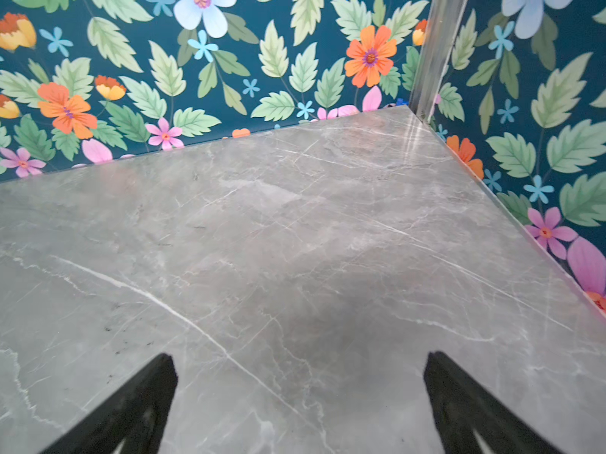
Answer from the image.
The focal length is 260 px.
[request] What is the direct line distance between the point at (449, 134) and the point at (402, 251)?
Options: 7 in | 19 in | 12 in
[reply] 12 in
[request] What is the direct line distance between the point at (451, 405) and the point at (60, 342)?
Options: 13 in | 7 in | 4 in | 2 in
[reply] 13 in
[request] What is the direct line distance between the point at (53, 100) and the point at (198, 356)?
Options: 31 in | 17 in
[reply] 17 in
